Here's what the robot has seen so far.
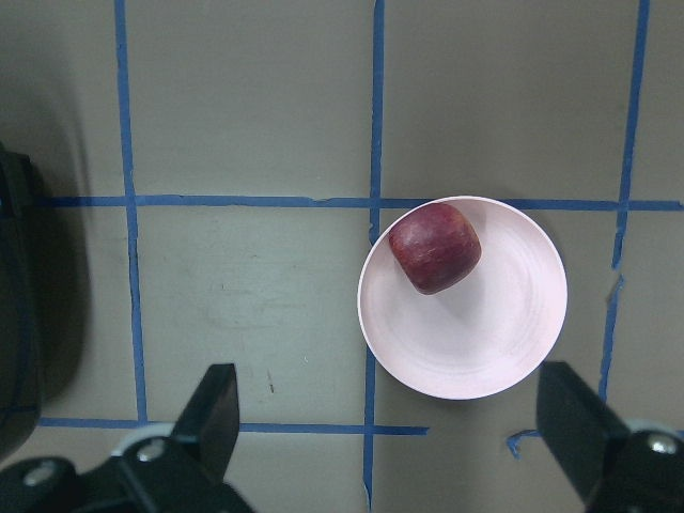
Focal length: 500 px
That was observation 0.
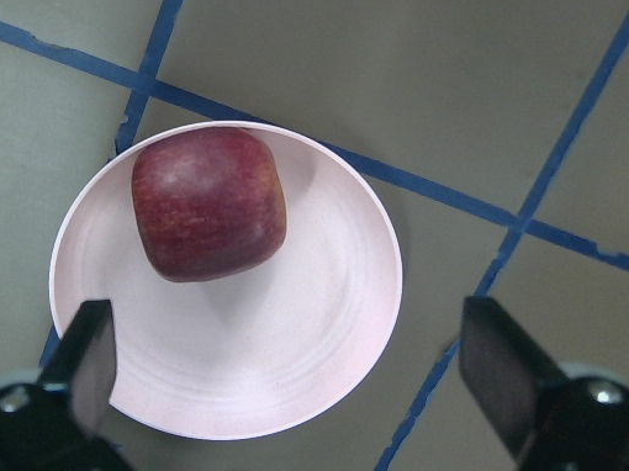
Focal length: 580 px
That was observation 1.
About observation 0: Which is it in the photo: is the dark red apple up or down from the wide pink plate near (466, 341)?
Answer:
Up
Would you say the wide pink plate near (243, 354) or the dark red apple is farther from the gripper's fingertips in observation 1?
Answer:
The wide pink plate
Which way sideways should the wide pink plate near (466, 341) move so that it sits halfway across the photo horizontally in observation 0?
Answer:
Left
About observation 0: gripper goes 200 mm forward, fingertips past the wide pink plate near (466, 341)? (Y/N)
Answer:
N
